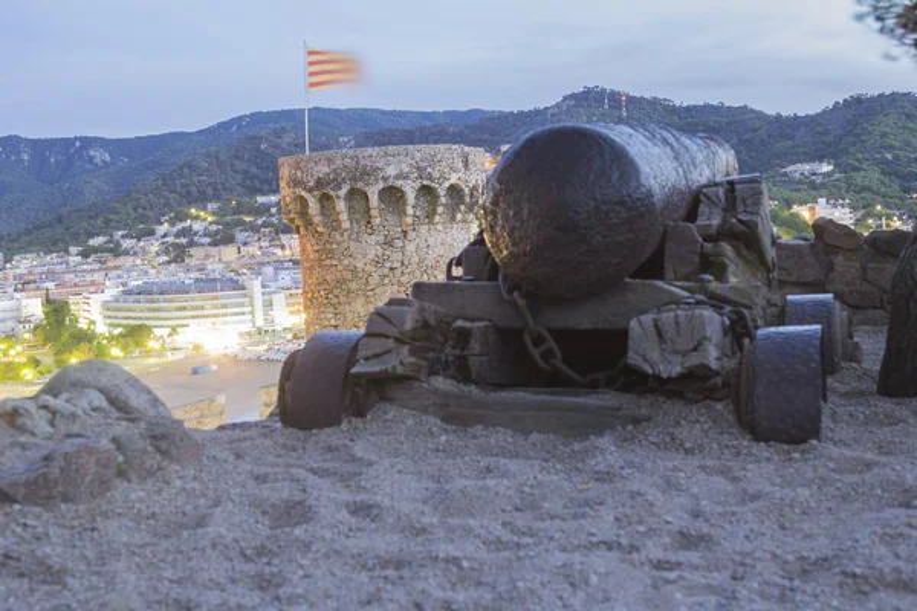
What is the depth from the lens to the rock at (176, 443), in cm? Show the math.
Edges: (152, 418), (191, 461)
Actual size parallel to the image plane ≈ 19.3 cm
Size in pixels = √((191 − 152)² + (461 − 418)²) = 58 px
Focal length ≈ 960 px
Depth = focal length × actual size / size in pixels = 960 × 19.3 / 58 = 319.4 cm
